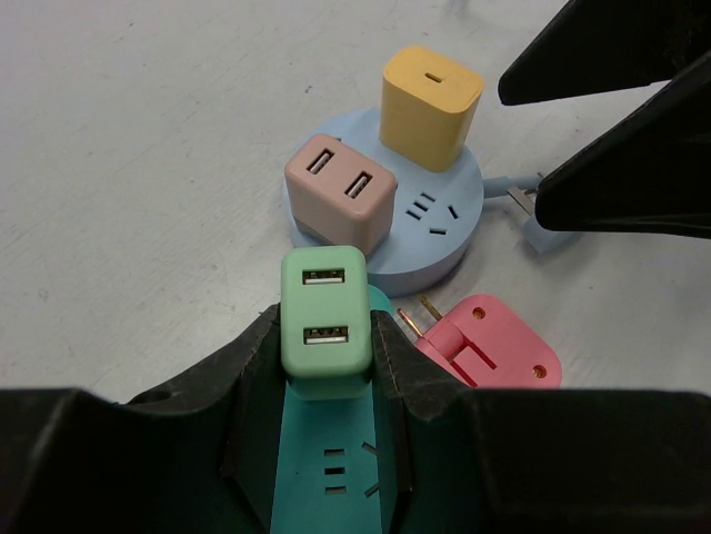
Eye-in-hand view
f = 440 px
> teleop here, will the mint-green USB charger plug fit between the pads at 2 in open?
Yes
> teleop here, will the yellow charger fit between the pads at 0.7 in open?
No
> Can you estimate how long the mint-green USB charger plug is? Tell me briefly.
Roughly 1.8 in.
